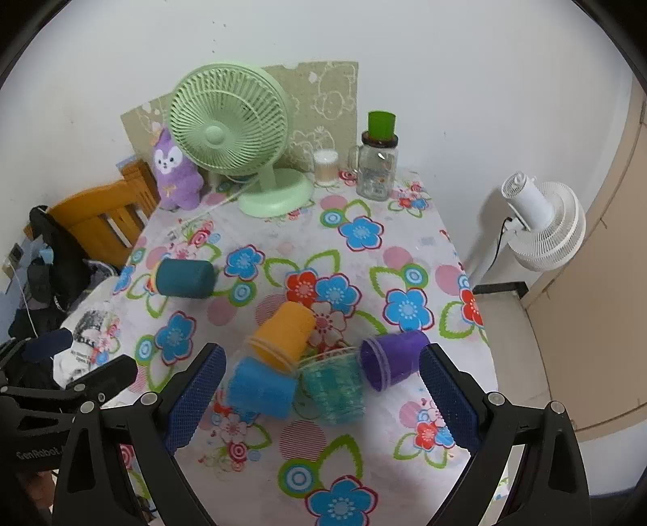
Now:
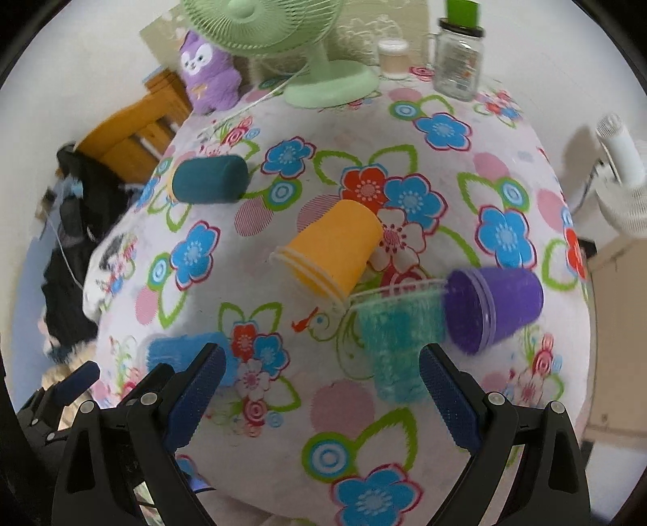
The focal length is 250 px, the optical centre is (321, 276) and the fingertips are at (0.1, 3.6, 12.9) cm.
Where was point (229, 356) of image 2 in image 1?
[213, 412]
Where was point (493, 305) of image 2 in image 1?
[386, 359]
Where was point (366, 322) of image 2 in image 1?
[308, 377]
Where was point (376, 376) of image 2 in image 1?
[321, 414]
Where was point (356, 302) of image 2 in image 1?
[301, 366]
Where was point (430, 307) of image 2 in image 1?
[346, 363]
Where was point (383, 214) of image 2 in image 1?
[315, 306]
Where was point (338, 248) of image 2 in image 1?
[287, 334]
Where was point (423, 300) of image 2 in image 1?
[341, 360]
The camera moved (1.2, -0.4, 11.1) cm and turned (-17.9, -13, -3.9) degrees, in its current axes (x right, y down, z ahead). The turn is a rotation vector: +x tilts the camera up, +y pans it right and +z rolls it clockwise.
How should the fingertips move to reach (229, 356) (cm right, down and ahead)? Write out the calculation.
In image 1: (213, 412)
Lens distortion: too large to triangulate
Depth ~ 23.5 cm
Right of the camera ~ -9.4 cm
Down from the camera ~ 8.1 cm
From the fingertips = (right, down, depth) - fingertips = (-9.4, 8.1, 23.5) - (0.1, 3.6, 12.9) = (-9.5, 4.5, 10.6) cm
Would closing now pinch that exact spot? no
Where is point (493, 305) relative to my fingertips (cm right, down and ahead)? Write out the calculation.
In image 1: (386, 359)
Lens distortion: too large to triangulate
Depth ~ 12.7 cm
Right of the camera ~ 10.7 cm
Down from the camera ~ 1.8 cm
From the fingertips = (right, down, depth) - fingertips = (10.7, 1.8, 12.7) - (0.1, 3.6, 12.9) = (10.6, -1.8, -0.2) cm
Would closing now pinch that exact spot? no
